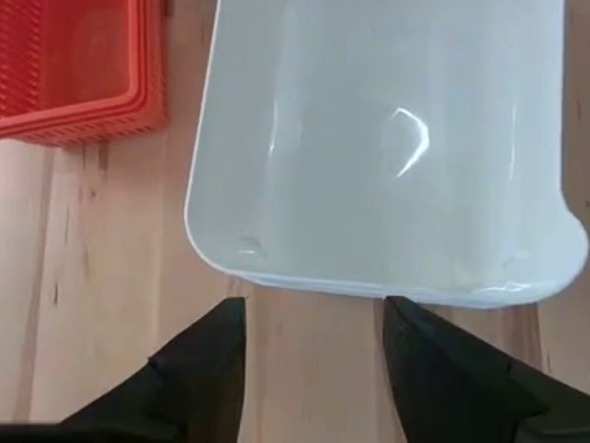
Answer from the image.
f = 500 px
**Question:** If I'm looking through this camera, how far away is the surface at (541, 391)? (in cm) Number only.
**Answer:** 6.6

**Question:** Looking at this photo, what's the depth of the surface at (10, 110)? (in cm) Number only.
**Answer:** 32.1

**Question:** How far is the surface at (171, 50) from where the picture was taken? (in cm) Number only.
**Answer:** 36.0

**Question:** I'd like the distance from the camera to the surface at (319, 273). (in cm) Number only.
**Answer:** 30.5

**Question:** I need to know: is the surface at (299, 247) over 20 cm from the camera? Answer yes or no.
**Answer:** Yes.

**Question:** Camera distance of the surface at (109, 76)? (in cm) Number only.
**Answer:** 36.0

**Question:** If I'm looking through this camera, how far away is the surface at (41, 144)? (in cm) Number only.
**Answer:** 34.1

